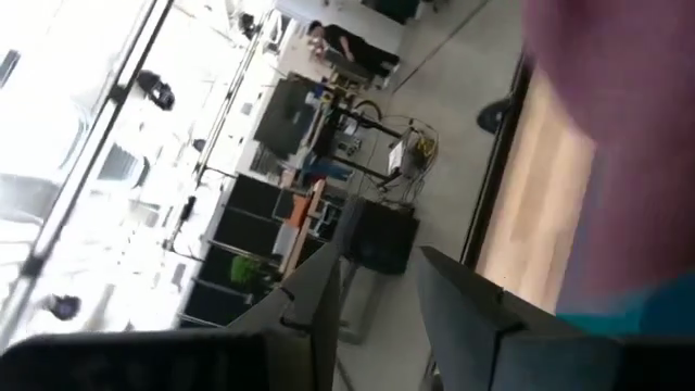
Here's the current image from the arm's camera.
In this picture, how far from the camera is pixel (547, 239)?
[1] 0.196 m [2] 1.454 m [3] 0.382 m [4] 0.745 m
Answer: [3]
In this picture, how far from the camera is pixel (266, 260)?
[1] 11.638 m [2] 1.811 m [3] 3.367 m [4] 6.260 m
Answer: [3]
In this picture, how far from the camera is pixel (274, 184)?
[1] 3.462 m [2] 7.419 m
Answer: [1]
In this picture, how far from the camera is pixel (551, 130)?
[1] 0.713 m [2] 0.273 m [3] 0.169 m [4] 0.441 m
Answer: [4]
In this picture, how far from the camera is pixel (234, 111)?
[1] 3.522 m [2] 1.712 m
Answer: [1]
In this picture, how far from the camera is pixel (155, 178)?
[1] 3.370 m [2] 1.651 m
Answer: [1]
